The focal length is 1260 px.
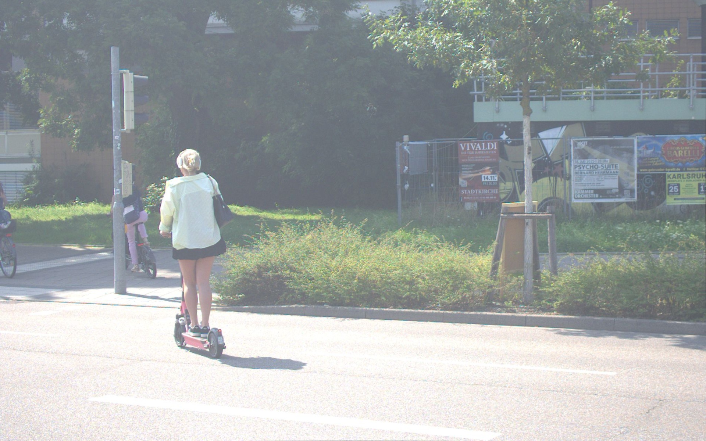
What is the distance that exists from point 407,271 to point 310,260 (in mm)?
1386

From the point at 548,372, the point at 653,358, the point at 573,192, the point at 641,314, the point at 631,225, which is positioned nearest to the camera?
the point at 548,372

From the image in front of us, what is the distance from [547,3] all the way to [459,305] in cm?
377

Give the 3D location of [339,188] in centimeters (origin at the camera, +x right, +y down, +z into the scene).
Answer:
(-34, -81, 3738)

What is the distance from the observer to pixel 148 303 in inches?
671

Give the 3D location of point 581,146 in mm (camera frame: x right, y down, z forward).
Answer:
(4338, -1300, 23681)

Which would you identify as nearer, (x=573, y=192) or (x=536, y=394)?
(x=536, y=394)

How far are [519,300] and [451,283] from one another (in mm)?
865

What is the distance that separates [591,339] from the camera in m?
13.2

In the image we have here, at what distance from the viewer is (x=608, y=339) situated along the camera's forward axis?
1319cm

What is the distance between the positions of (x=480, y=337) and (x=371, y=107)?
1595 cm

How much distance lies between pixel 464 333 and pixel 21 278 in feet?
31.1

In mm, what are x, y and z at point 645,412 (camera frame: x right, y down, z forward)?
(2082, 1377, 8894)

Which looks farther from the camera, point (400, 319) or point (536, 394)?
point (400, 319)

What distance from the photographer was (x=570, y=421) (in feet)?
28.1

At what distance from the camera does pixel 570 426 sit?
8372 mm

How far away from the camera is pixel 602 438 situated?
7.97m

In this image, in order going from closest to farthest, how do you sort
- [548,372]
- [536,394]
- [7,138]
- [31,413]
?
1. [31,413]
2. [536,394]
3. [548,372]
4. [7,138]

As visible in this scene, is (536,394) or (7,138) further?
(7,138)

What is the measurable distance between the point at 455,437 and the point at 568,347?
4.93m

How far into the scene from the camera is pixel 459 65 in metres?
15.0

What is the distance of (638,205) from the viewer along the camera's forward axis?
969 inches

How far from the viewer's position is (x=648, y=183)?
2370 centimetres
